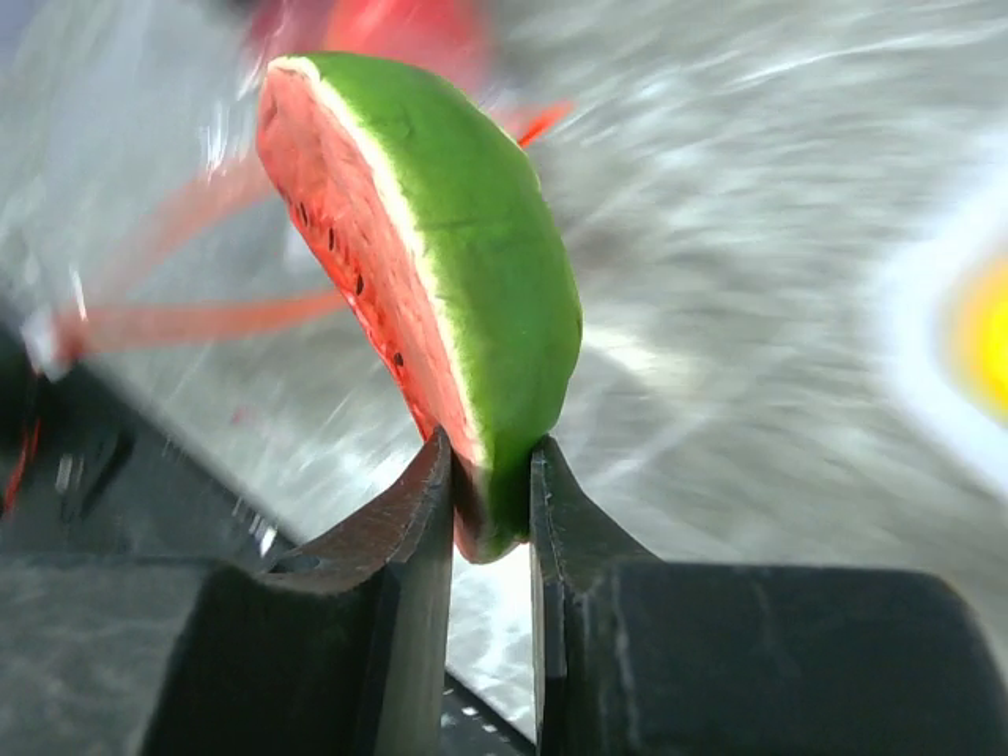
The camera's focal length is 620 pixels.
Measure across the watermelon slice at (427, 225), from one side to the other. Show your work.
Physical size ~ 9.3 cm
Edges: (339, 52), (538, 440)
Size in pixels = sqrt((538 - 339)**2 + (440 - 52)**2) = 436 px
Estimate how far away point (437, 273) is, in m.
0.116
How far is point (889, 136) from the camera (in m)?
0.267
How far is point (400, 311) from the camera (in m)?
0.134
